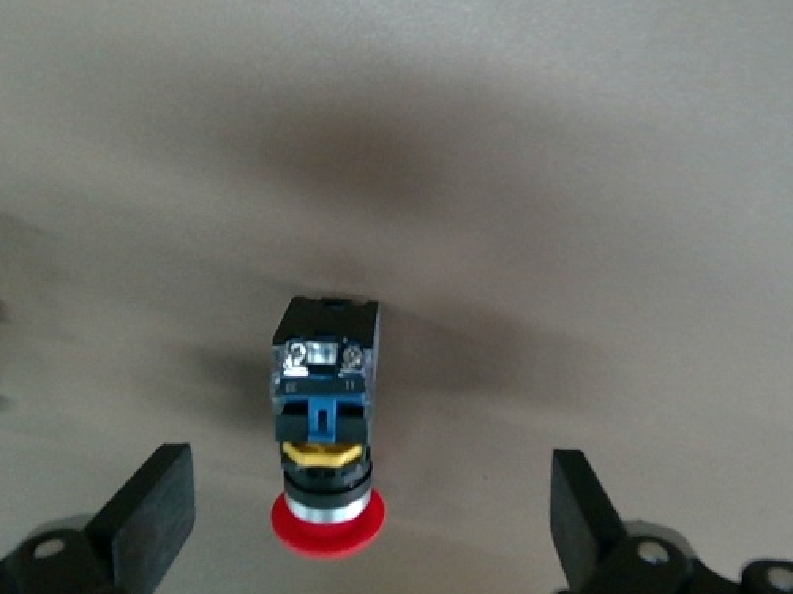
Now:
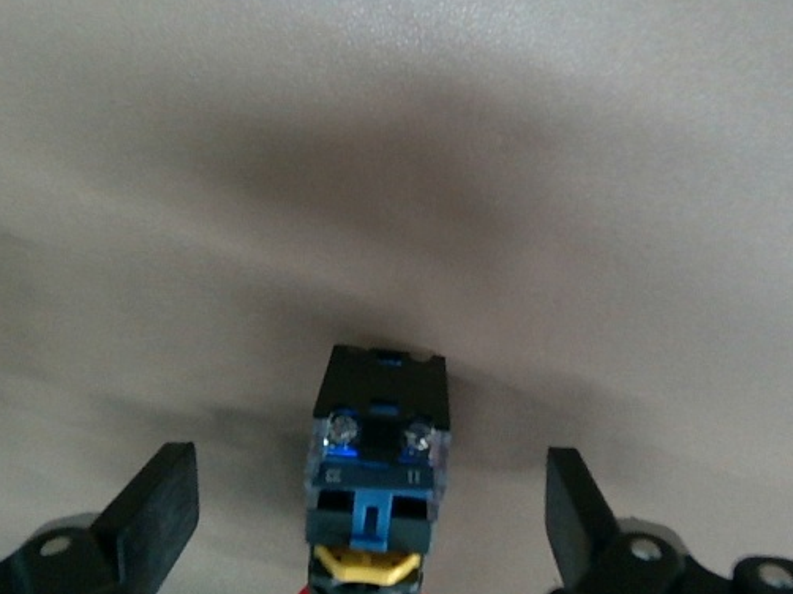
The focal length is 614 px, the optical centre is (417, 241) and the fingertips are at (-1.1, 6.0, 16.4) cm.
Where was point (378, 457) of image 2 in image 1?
[324, 372]
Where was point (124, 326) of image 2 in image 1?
[131, 293]
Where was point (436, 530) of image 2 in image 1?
[372, 426]
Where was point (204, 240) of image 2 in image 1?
[193, 220]
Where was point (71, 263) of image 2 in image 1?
[87, 246]
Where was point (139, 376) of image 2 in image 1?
[146, 333]
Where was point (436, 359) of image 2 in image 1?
[371, 303]
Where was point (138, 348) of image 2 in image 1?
[144, 310]
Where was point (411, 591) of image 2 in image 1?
[359, 476]
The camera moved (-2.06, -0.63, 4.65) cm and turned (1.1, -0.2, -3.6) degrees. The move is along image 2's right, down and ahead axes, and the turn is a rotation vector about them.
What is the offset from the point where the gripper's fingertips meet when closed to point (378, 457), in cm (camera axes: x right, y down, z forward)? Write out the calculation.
In image 1: (324, 372)
Lens distortion: small
With the camera's turn undone = (324, 372) rotated by (-1.1, 0.2, 3.6) degrees = (317, 378)
Shift in y = 378 - 457 = -79 px
Pixels from centre = 378 - 241 = 137 px
Depth = (focal length * move down - pixels from centre * move ahead) / shift = (614 * (-0.63) - 137 * 4.65) / (-79) = (-386.82 - 637.05) / (-79) = -1023.87 / (-79) = 13.0 cm
Right of the camera = (x - centre x) * depth / focal length = (378 - 417) * 13.0 / 614 = -0.8 cm
Down from the camera = (y - centre y) * depth / focal length = (457 - 241) * 13.0 / 614 = 4.6 cm
From the fingertips = (right, down, depth) - fingertips = (-0.8, 4.6, 13.0) - (-1.1, 6.0, 16.4) = (0.3, -1.4, -3.4) cm
Between the fingers? maybe
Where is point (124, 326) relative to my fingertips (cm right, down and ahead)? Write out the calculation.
In image 1: (131, 293)
Lens distortion: small
With the camera's turn undone = (131, 293) rotated by (-1.1, 0.2, 3.6) degrees = (130, 287)
Shift in y = 287 - 326 = -39 px
Pixels from centre = 287 - 241 = 46 px
Depth = (focal length * move down - pixels from centre * move ahead) / shift = (614 * (-0.63) - 46 * 4.65) / (-39) = (-386.82 - 213.9) / (-39) = -600.72 / (-39) = 15.4 cm
Right of the camera = (x - centre x) * depth / focal length = (124 - 417) * 15.4 / 614 = -7.3 cm
Down from the camera = (y - centre y) * depth / focal length = (326 - 241) * 15.4 / 614 = 2.1 cm
From the fingertips = (right, down, depth) - fingertips = (-7.3, 2.1, 15.4) - (-1.1, 6.0, 16.4) = (-6.2, -3.9, -1.0) cm
Between the fingers? no
